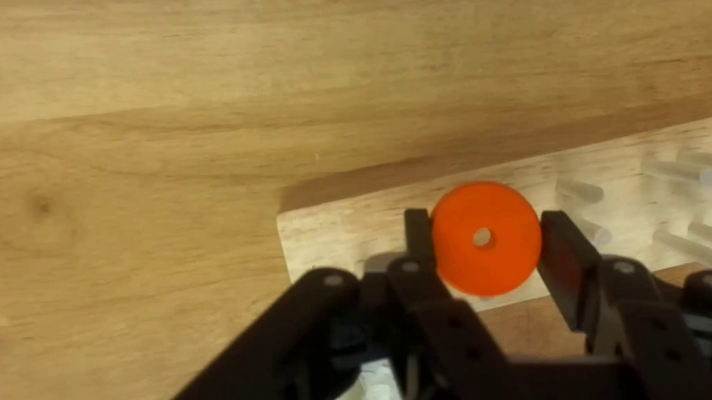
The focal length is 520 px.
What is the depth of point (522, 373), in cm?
9.0
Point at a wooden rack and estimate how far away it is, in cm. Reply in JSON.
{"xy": [628, 203], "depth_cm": 19.5}
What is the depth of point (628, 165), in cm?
19.3
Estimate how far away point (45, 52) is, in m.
0.187
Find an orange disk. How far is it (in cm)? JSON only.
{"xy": [507, 243], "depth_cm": 16.5}
